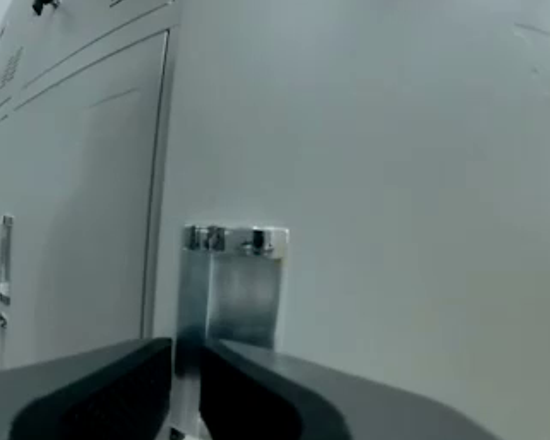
Find the distance between the surface at <21, 396> and the camera. In metres, please. Tell me briefly.
Measured from the camera, the surface at <21, 396> is 0.037 meters away.
How far is the surface at <59, 370> away from the surface at <317, 391> in metres? Tell me briefly.
A string stretched from the surface at <59, 370> to the surface at <317, 391> would measure 0.079 meters.
If you measured straight from the surface at <266, 372> to the surface at <40, 380> with a ruler, what would you get in metres? Tell me briefly.
The straight-line distance between the surface at <266, 372> and the surface at <40, 380> is 0.070 meters.
How far does the camera sit from the surface at <290, 362> in metres? Tell me briefly.
Measured from the camera, the surface at <290, 362> is 0.095 meters away.
Along the viewing direction, how far away is the surface at <59, 370> in metres? Tell me briefly.
The surface at <59, 370> has a depth from the camera of 0.055 meters.
Depth reading at the surface at <141, 367> in metres? Tell me briefly.
The camera is separated from the surface at <141, 367> by 0.079 meters.
